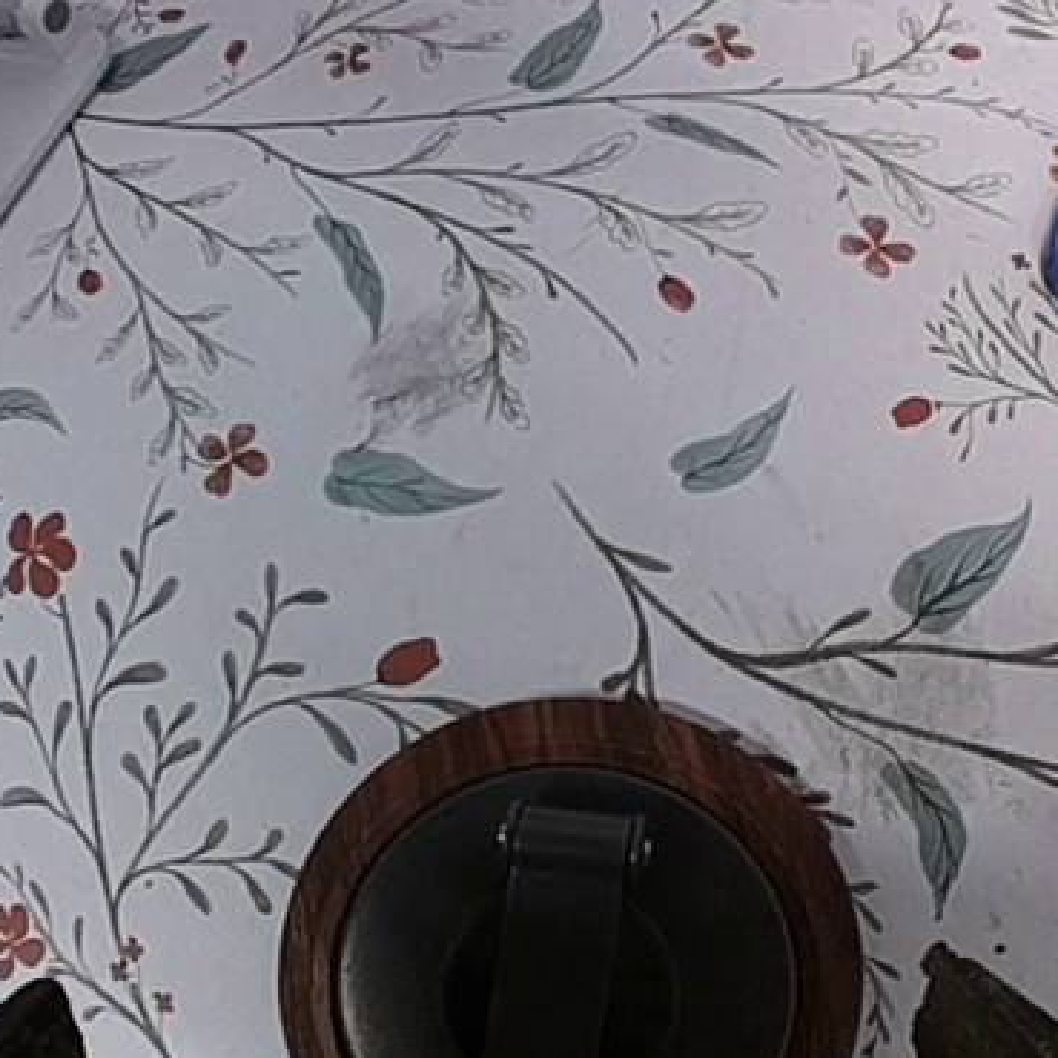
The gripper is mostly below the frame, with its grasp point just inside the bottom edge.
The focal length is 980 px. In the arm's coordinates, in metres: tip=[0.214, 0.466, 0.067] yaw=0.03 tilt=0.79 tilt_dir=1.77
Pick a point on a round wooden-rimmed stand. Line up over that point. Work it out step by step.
Round wooden-rimmed stand: pixel (729, 1004)
Spot straight below the gripper: (541, 996)
Gap right in the image ≈ 0.027 m
Gap up in the image ≈ -0.004 m
Image right, in the arm's axes = (cos(yaw), sin(yaw)) = (cos(0.03), sin(0.03)) = (1.000, 0.030)
Image up, in the arm's axes = (-sin(yaw), cos(yaw)) = (-0.030, 1.000)
Move = gap right × image right + gap up × image up = 0.027 × (1.000, 0.030) + (-0.004) × (-0.030, 1.000) = (0.027, -0.003) m
New position = tip + move = (0.214, 0.466) + (0.027, -0.003) = (0.241, 0.463) m
Distance to move = √(0.027² + (-0.003)²) = 0.027 m
Lined up before moving (within 0.02 m)? 0.027 ≥ 0.02, so no
